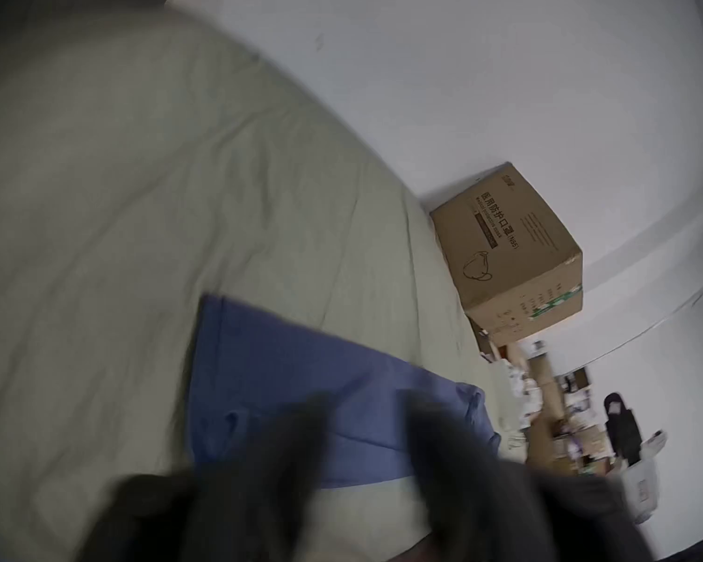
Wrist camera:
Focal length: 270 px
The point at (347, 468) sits 238 millimetres from the camera.
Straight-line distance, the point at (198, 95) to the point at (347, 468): 578 millimetres.
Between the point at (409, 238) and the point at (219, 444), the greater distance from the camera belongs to the point at (409, 238).
